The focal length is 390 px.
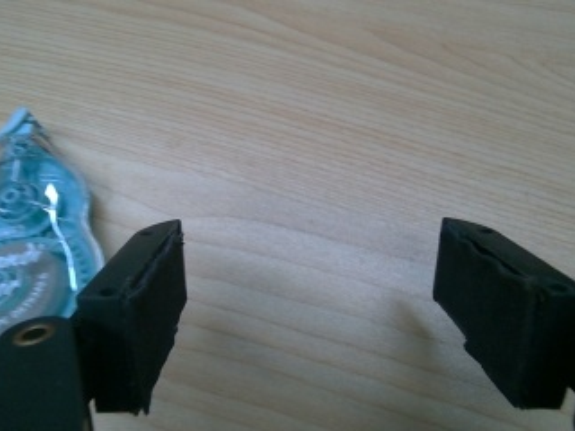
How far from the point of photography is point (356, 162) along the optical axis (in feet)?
0.469

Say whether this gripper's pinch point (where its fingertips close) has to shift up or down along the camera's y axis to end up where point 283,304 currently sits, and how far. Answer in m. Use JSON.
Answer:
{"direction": "down", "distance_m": 0.021}

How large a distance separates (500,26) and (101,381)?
20.5 centimetres

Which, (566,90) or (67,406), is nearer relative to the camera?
(67,406)

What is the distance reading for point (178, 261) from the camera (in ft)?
0.290

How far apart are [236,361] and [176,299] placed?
0.114 ft

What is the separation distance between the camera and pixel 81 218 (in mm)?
123

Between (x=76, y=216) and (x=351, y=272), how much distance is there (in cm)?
9.0

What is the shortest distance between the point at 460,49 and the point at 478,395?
0.139 meters

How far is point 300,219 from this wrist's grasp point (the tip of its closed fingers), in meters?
0.020

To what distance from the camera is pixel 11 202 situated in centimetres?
11.7

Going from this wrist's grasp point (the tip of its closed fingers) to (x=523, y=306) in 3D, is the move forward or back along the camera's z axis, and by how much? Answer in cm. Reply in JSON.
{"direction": "back", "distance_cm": 4.5}

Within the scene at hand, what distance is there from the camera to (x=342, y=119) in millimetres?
153

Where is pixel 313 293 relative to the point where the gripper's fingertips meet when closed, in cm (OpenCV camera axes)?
(0.2, 1.8, 0.8)

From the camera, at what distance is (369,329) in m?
0.116

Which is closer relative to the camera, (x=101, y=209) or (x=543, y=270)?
(x=543, y=270)

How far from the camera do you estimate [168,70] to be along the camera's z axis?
16.5cm

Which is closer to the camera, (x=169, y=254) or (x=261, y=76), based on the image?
(x=169, y=254)

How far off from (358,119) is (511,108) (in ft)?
0.198

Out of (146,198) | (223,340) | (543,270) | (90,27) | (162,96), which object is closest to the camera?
(543,270)

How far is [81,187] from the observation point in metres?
0.130

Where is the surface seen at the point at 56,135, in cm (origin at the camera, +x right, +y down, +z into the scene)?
(-9.0, -3.1, 14.9)

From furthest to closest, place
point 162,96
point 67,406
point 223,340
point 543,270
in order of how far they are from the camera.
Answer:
point 162,96 → point 223,340 → point 543,270 → point 67,406

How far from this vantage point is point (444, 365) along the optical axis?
111mm

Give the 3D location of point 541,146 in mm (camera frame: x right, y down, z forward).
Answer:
(94, -26, 146)

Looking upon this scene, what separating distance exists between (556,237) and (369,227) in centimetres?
6.1

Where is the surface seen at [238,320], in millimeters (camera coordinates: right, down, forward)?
(-15, 31, 117)
